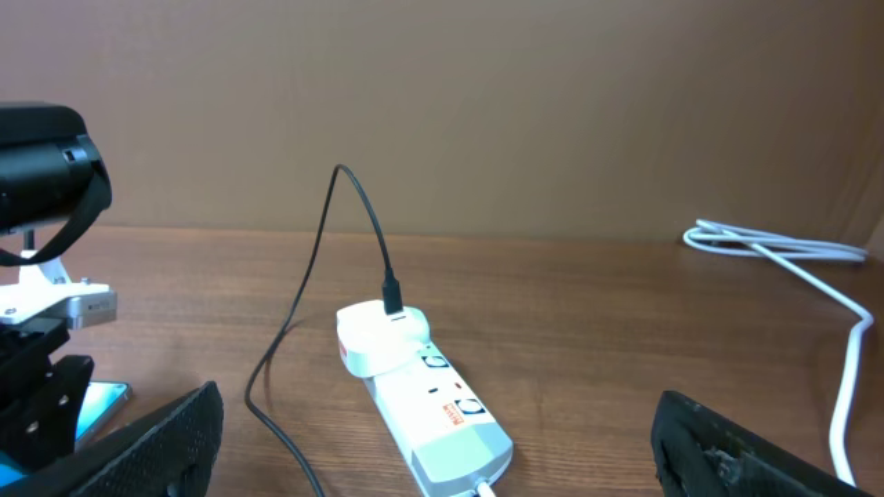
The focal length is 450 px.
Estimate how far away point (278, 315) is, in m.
0.46
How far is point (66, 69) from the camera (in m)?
0.58
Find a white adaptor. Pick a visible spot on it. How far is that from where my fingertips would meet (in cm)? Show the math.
Where the fingertips would meet: pixel (436, 411), depth ≈ 9.5 cm
White adaptor: pixel (452, 441), depth ≈ 28.5 cm
Ahead = object depth - fingertip depth = 28.5 - 9.5 = 19.0 cm
Right of the fingertips ≈ 1.0 cm
Down from the fingertips ≈ 8.9 cm
Total distance = √(ahead² + right² + down²) = √(19.0² + 1.0² + 8.9²) = 21.0 cm
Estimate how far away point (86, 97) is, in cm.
59.1
